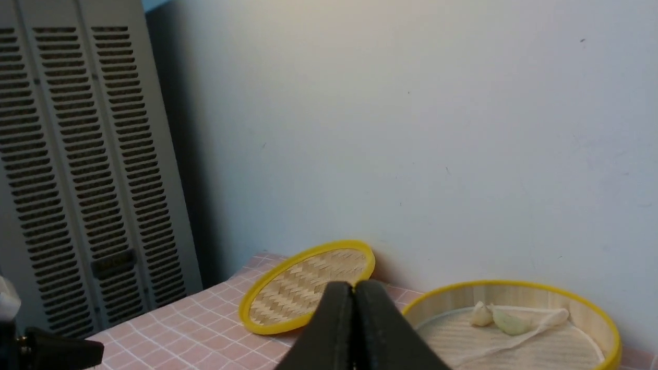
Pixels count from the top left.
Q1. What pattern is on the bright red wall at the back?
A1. The back wall isn't bright red; it is plain and pale, with no pattern.

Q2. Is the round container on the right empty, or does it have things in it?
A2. It has a few things in it.

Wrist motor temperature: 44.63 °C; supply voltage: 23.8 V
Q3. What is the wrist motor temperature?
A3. 44.63 °C

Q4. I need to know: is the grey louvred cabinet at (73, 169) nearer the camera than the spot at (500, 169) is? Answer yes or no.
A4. no

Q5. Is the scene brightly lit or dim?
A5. Fairly dim, with soft light

